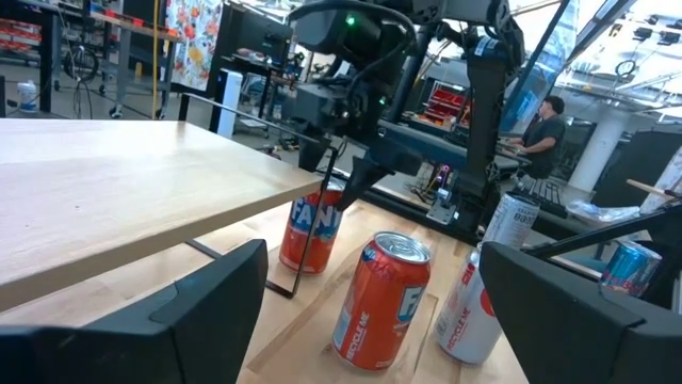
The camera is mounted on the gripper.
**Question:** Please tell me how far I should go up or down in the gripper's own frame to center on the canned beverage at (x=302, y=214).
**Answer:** Down: 11.3 centimetres.

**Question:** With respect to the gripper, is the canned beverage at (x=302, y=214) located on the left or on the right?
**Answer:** Left.

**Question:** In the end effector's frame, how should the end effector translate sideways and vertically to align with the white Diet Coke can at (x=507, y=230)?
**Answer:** Right: 18.6 centimetres / down: 12.6 centimetres.

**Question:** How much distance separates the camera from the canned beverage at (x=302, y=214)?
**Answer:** 42.8 centimetres.

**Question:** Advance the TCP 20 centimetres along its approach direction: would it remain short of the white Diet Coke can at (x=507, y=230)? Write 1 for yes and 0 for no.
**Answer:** 1

